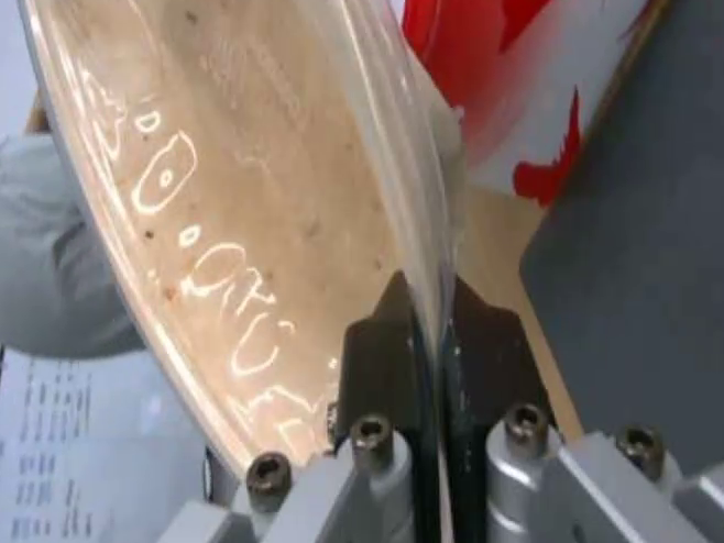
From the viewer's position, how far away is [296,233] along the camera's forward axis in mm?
186

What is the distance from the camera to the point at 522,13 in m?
0.393

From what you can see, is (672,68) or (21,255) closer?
(672,68)

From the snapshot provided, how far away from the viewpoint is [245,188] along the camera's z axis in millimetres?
192

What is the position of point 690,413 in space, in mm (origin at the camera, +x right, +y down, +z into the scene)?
(261, 85, 413)

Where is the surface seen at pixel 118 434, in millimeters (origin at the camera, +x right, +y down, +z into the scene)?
(-1054, 530, 2328)

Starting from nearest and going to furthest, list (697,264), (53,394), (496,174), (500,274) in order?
1. (697,264)
2. (496,174)
3. (500,274)
4. (53,394)

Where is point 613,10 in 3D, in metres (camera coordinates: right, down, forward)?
(0.205, -0.160, 0.422)

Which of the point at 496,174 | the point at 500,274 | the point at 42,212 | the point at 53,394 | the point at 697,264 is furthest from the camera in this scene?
the point at 53,394

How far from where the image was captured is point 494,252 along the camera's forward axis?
653mm

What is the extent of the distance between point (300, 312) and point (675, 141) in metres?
0.393

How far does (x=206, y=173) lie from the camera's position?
0.646 ft

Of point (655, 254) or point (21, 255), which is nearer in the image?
point (655, 254)

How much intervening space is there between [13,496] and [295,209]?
93.80 inches

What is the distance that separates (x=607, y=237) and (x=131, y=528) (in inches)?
87.31

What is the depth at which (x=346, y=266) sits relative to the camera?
0.179 m

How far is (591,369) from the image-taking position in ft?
1.658

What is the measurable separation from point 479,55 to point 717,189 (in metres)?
0.203

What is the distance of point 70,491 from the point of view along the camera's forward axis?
2151 mm

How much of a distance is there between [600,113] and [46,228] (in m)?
0.869

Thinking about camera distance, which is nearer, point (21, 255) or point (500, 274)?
point (500, 274)

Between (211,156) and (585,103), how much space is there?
0.396m

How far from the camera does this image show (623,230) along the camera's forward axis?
481 millimetres
